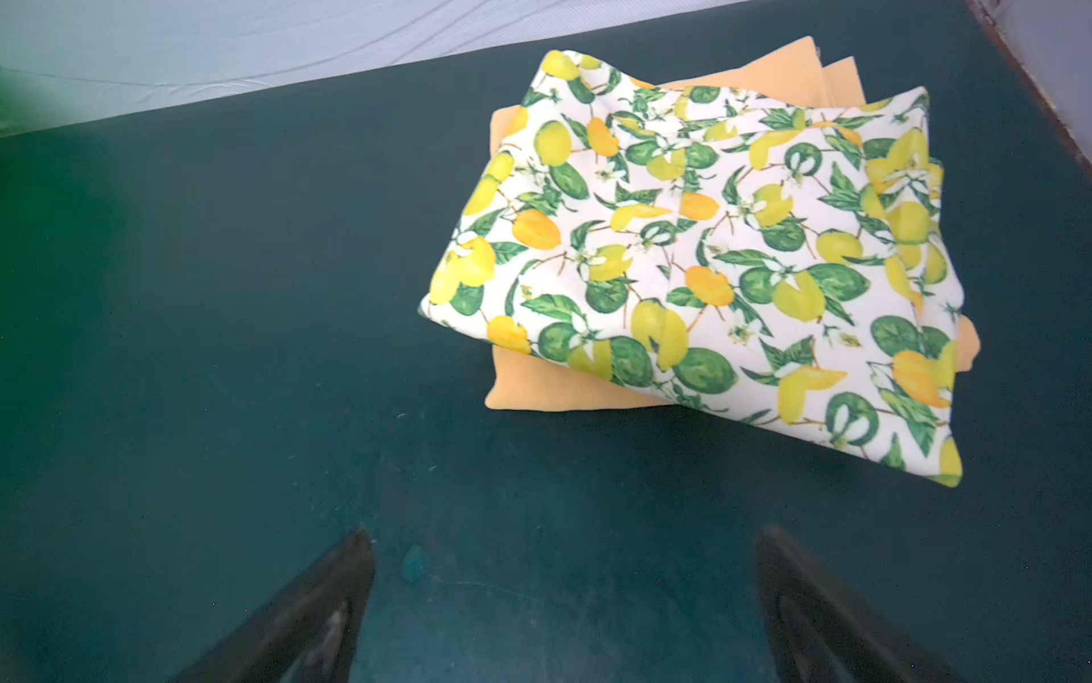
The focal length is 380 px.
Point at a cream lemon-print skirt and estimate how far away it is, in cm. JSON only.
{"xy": [709, 249], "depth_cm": 19.1}
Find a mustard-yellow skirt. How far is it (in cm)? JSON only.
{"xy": [550, 388], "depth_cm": 20.7}
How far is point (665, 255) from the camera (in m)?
0.186
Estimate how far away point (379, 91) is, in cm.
35.2
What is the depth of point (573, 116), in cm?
21.3
